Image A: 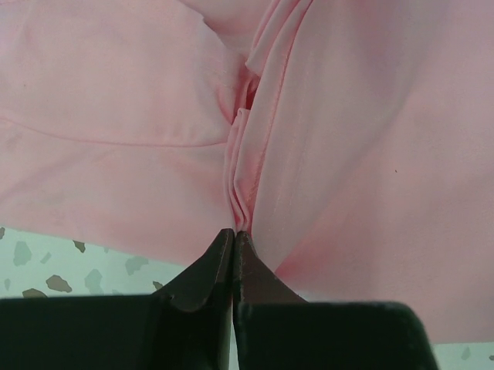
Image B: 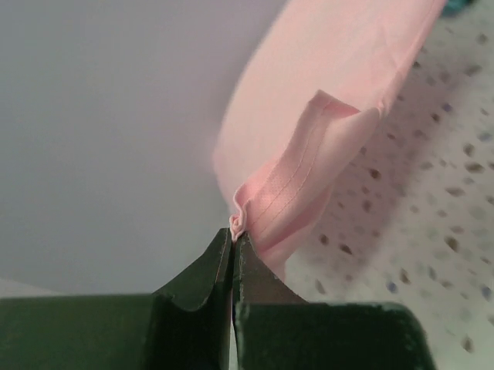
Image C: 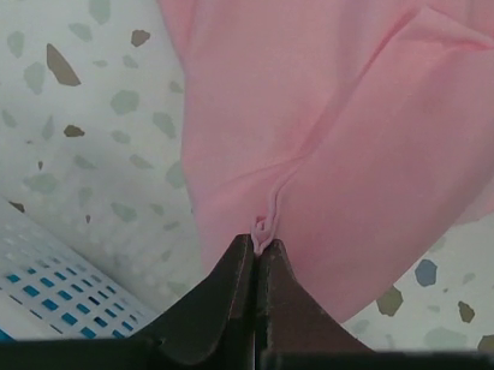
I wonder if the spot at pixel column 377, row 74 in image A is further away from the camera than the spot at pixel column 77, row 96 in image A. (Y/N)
N
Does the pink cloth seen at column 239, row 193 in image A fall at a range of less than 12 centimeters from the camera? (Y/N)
N
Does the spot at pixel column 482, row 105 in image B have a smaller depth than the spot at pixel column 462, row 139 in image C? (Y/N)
N
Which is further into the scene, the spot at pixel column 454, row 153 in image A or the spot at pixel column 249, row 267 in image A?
The spot at pixel column 454, row 153 in image A
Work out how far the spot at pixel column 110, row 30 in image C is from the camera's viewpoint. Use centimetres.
25.6 centimeters
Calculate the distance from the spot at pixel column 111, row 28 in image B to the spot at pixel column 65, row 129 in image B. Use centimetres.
18.1 centimeters
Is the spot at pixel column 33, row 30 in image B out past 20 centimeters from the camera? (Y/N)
Y
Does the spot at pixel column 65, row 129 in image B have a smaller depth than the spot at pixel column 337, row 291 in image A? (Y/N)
N
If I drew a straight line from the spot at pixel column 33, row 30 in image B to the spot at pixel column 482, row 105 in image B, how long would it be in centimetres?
65.6 centimeters
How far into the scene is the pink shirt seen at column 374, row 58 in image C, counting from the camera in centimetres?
21.0 centimeters
